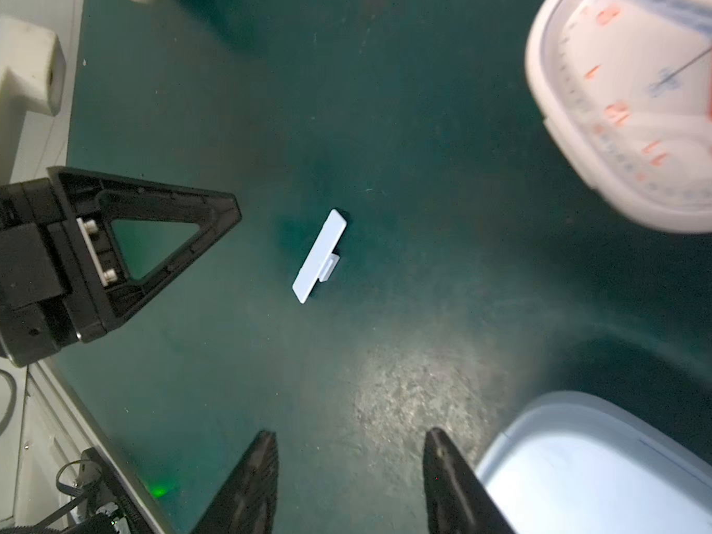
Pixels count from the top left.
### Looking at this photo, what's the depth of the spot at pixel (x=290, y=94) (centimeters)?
23 centimeters

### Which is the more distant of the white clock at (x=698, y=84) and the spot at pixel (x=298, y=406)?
The spot at pixel (x=298, y=406)

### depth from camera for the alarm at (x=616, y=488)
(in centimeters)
12 centimeters

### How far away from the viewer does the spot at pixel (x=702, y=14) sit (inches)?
4 inches

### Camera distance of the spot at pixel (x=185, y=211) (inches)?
6 inches

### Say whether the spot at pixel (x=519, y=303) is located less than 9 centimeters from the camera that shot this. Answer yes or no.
No

